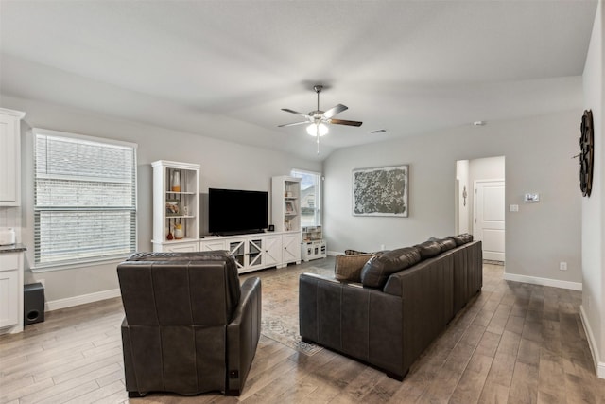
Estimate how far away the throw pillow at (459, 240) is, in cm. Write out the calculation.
Opposite edges: (448, 237), (473, 239)
True span ~ 32.4 cm
Span in pixels = sqrt((473 - 448)**2 + (239 - 237)**2) = 25 px
Focal length ~ 300 px
Distance = focal length * true span / span in pixels = 300 * 32.4 / 25 = 388.8 cm
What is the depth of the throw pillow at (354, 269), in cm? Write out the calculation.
Opposite edges: (335, 256), (372, 256)
True span ~ 31.5 cm
Span in pixels = 372 - 335 = 37 px
Distance = focal length * true span / span in pixels = 300 * 31.5 / 37 = 255.4 cm
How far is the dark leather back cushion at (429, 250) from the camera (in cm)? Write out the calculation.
Opposite edges: (419, 253), (439, 245)
True span ~ 20.9 cm
Span in pixels = sqrt((439 - 419)**2 + (253 - 245)**2) = 22 px
Distance = focal length * true span / span in pixels = 300 * 20.9 / 22 = 285.0 cm
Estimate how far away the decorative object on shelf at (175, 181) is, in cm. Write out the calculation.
Opposite edges: (175, 170), (175, 192)
True span ~ 34.6 cm
Span in pixels = 192 - 170 = 22 px
Distance = focal length * true span / span in pixels = 300 * 34.6 / 22 = 471.8 cm
